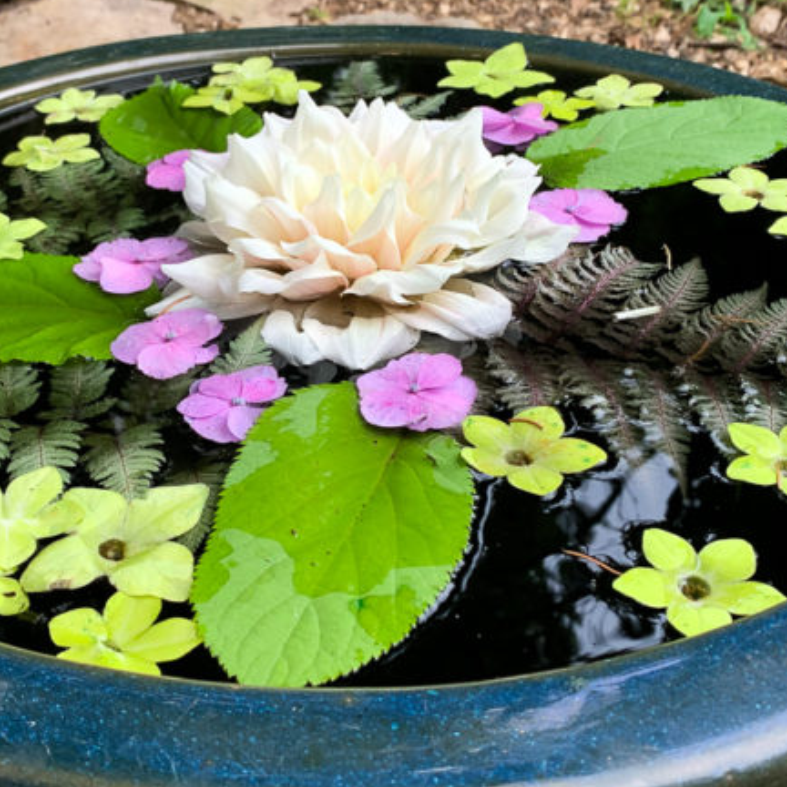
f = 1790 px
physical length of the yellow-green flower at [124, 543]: 0.05 m
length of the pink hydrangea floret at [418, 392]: 0.03 m
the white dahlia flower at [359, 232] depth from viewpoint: 0.52 m
